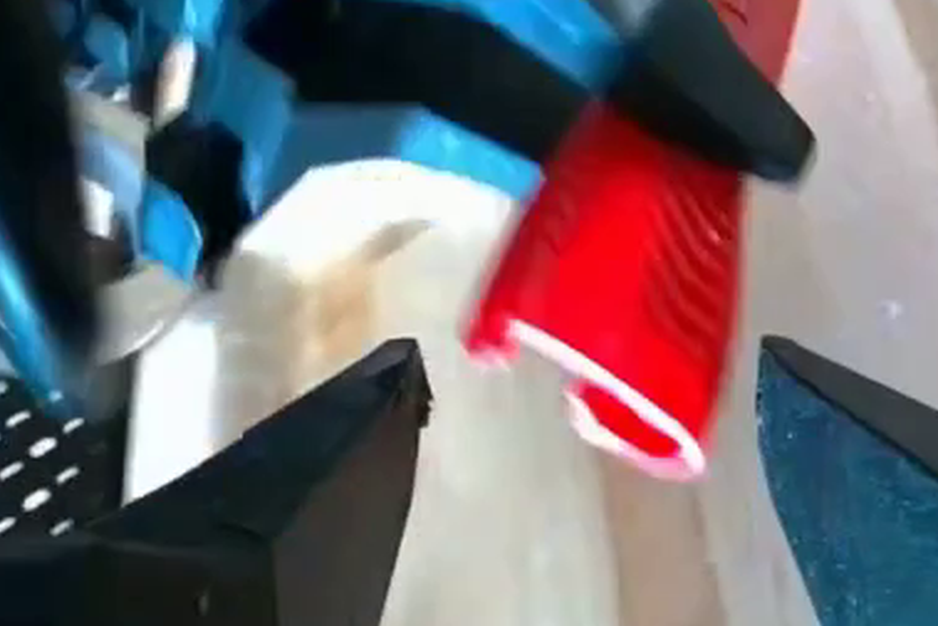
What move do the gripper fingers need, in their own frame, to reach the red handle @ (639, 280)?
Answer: To get to the red handle @ (639, 280): 0.005 metres to the right, 0.015 metres up and 0.002 metres back.
